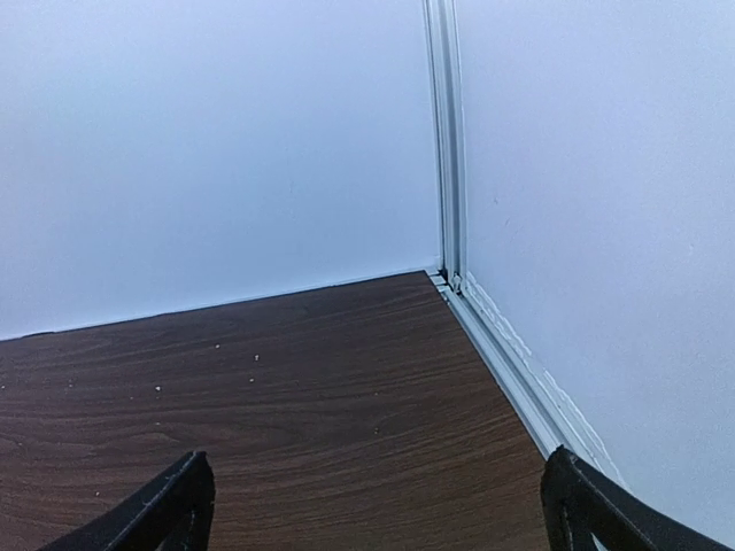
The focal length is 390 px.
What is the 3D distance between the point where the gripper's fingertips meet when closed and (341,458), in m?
0.197

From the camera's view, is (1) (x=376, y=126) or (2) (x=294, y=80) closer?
(2) (x=294, y=80)

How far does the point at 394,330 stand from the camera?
41.4 cm

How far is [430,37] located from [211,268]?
1.405 feet

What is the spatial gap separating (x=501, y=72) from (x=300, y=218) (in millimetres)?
308

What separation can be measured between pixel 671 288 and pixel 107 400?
0.499 meters

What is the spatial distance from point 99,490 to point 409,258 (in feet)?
1.561

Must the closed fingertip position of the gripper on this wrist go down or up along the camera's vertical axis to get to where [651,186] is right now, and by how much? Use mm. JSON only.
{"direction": "up", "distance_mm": 106}

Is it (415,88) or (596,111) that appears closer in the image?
(596,111)

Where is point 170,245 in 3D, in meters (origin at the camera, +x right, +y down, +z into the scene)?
(-0.280, -0.039, 0.488)

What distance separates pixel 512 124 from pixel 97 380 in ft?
1.753

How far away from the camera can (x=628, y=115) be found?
19.3cm

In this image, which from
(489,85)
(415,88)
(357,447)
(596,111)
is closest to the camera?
(596,111)

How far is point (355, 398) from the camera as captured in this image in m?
0.326

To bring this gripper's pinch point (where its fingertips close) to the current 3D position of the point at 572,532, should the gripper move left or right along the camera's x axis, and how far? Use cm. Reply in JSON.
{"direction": "right", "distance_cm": 4.9}

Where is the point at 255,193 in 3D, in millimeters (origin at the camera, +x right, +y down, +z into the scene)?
(-153, -103, 484)

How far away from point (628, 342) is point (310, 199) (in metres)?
0.404

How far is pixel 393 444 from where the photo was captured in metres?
0.277

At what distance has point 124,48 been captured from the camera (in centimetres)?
37.2

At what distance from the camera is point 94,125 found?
0.402m

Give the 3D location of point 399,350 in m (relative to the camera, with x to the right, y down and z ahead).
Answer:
(0.026, 0.077, 0.381)

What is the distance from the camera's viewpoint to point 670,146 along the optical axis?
165mm

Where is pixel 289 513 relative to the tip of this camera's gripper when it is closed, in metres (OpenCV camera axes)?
(-0.058, 0.109, 0.135)

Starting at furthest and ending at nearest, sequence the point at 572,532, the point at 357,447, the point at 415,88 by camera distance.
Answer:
the point at 415,88 → the point at 357,447 → the point at 572,532

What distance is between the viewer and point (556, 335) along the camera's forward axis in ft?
1.043

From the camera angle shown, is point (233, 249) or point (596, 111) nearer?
point (596, 111)

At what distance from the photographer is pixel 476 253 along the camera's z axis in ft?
1.597
